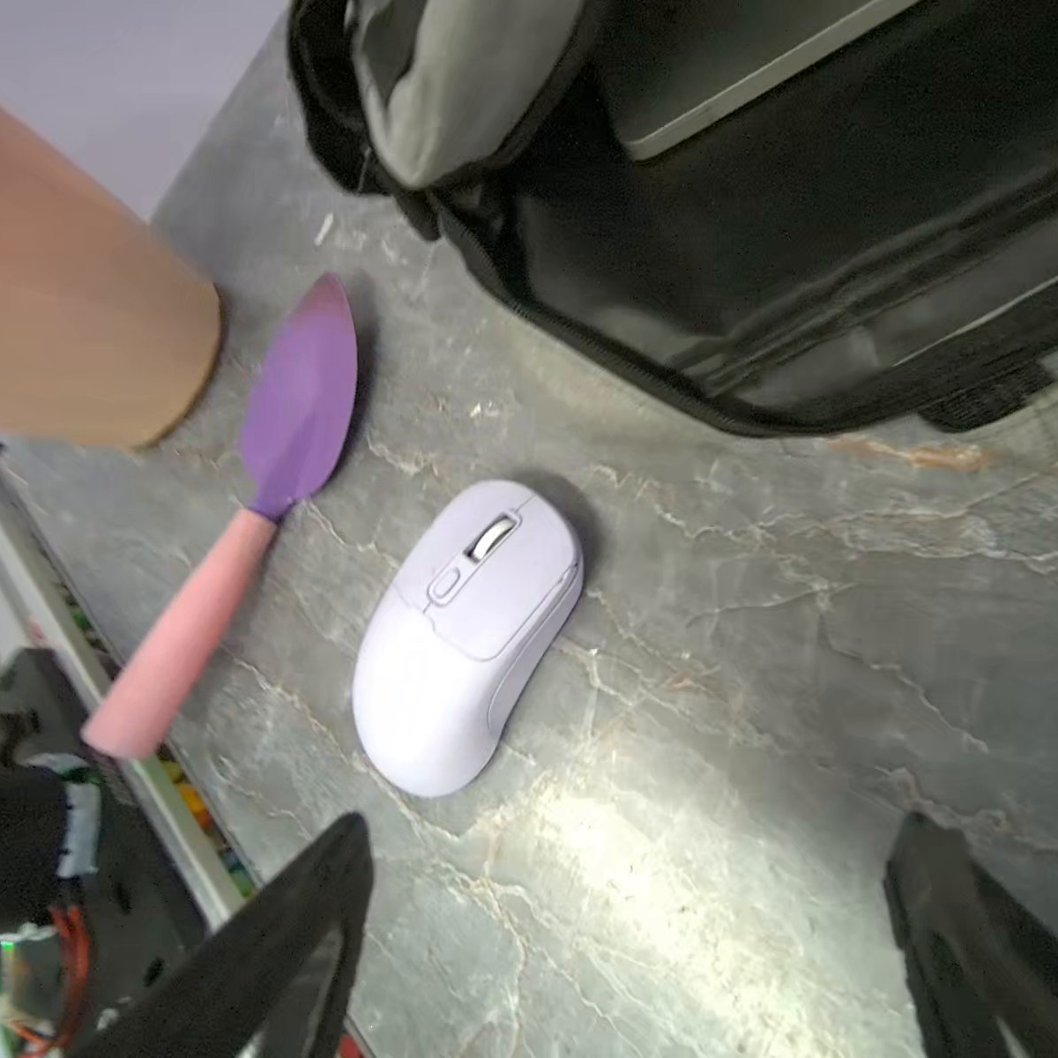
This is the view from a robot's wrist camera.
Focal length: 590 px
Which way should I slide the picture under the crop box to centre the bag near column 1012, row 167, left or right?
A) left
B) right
A
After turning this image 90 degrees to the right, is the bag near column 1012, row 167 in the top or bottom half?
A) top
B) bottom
B
